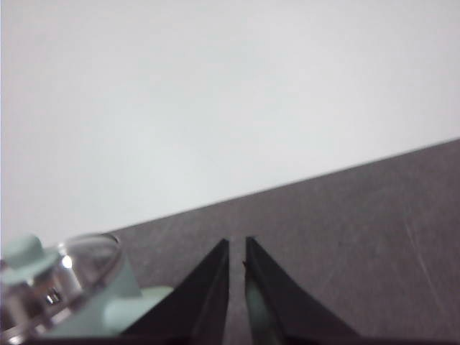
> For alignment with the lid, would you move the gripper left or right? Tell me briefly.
left
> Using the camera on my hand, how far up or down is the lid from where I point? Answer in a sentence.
Shift 134 millimeters down to line up.
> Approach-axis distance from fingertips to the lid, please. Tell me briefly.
About 140 millimeters.
